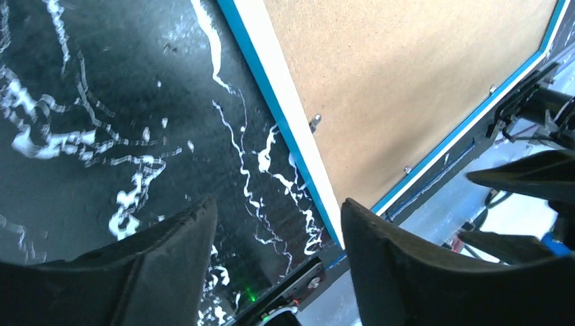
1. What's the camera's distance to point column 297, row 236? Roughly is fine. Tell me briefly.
32 cm from the camera.
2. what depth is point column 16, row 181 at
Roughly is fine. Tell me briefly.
Roughly 14 cm.
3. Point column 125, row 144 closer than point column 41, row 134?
No
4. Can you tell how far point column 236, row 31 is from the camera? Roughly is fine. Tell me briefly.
Roughly 16 cm from the viewpoint.
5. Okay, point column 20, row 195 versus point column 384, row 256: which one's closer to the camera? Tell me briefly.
Point column 384, row 256 is closer.
